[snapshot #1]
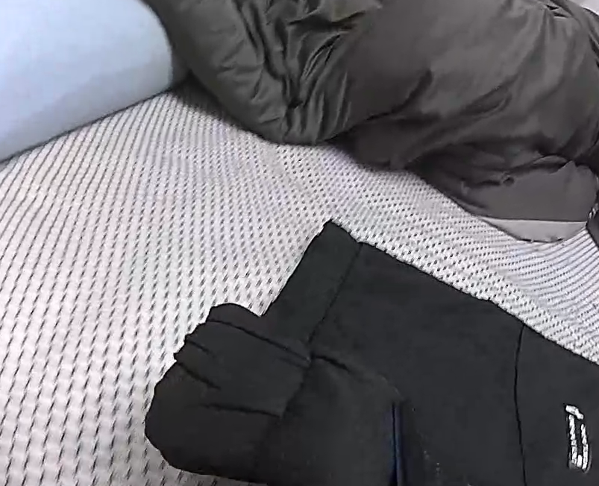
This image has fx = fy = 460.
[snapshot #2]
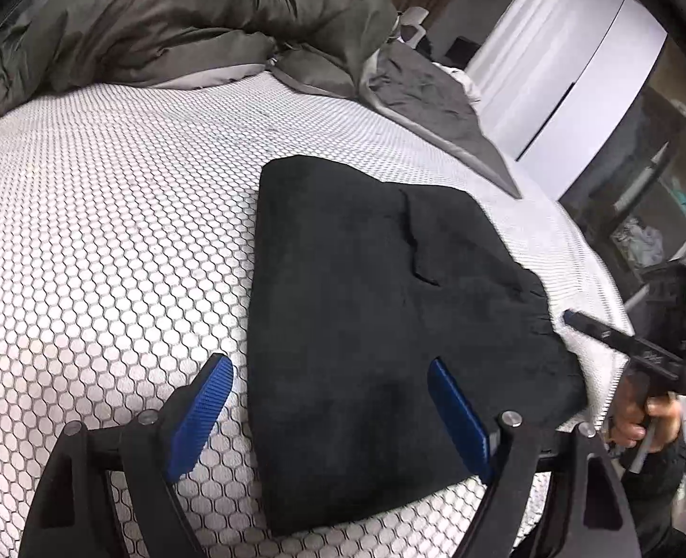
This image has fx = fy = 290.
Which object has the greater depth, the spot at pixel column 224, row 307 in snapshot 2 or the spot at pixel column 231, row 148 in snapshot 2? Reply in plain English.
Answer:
Measured from the camera, the farther of the spot at pixel column 224, row 307 in snapshot 2 and the spot at pixel column 231, row 148 in snapshot 2 is the spot at pixel column 231, row 148 in snapshot 2.
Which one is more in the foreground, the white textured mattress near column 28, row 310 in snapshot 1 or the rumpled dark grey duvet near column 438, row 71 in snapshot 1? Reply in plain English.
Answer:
Of the white textured mattress near column 28, row 310 in snapshot 1 and the rumpled dark grey duvet near column 438, row 71 in snapshot 1, the one in front from the camera's view is the white textured mattress.
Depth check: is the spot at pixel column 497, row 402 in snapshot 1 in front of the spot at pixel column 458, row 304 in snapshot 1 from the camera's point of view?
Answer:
Yes
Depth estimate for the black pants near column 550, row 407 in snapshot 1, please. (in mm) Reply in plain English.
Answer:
The camera depth at the black pants near column 550, row 407 in snapshot 1 is 298 millimeters.
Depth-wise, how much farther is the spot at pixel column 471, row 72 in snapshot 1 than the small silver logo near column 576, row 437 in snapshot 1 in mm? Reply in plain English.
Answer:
The spot at pixel column 471, row 72 in snapshot 1 sits deeper in the scene than the small silver logo near column 576, row 437 in snapshot 1, by 192 millimeters.
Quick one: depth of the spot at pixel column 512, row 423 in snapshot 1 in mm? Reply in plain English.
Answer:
The spot at pixel column 512, row 423 in snapshot 1 lies at roughly 275 millimeters from the camera.
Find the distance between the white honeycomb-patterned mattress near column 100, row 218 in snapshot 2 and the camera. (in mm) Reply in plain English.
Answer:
Looking through the camera, the white honeycomb-patterned mattress near column 100, row 218 in snapshot 2 is about 155 millimeters away.
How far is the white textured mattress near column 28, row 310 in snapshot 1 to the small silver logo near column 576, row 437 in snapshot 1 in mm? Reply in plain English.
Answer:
distance from the white textured mattress near column 28, row 310 in snapshot 1 to the small silver logo near column 576, row 437 in snapshot 1 is roughly 385 millimeters
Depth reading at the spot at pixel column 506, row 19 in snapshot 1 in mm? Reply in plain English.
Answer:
From the lens, the spot at pixel column 506, row 19 in snapshot 1 is about 492 millimeters away.
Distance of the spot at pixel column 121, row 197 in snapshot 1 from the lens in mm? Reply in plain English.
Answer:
The camera sees the spot at pixel column 121, row 197 in snapshot 1 at a depth of 349 millimeters.
